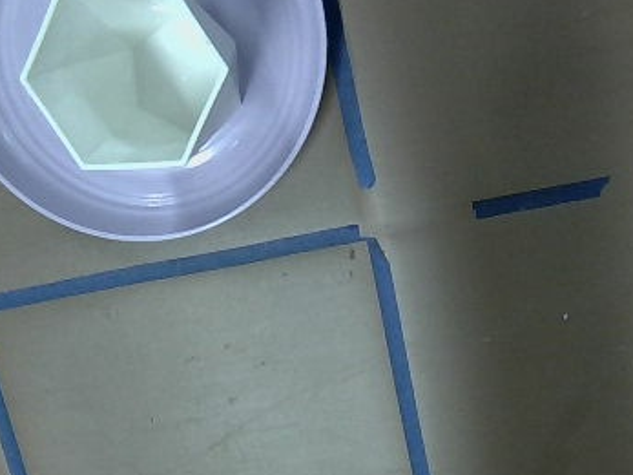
Estimate the distance from the camera to the surface at (x=119, y=391). Use cm. No need to be exact. Digits only.

50

Tell me the distance from the viewpoint to the surface at (x=562, y=0). Use cm. No need to be exact. Digits only.

43

Checking: how far is the surface at (x=168, y=311) from my camera right now? Use cm. No need to be exact. Digits only.

49

I need the actual distance from the surface at (x=168, y=311) to the surface at (x=119, y=391), not the on-screen one. Use cm. No need to be exact. Digits only.

6

